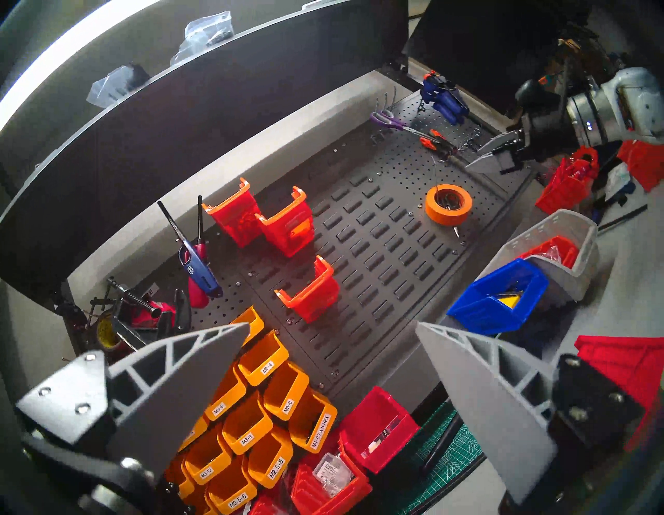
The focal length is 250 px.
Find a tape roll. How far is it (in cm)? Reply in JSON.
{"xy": [446, 217], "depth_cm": 61.2}
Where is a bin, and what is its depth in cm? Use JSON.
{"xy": [243, 417], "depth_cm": 47.5}
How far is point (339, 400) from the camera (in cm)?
51.4
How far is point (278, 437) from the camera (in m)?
0.42
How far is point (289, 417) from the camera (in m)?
0.43
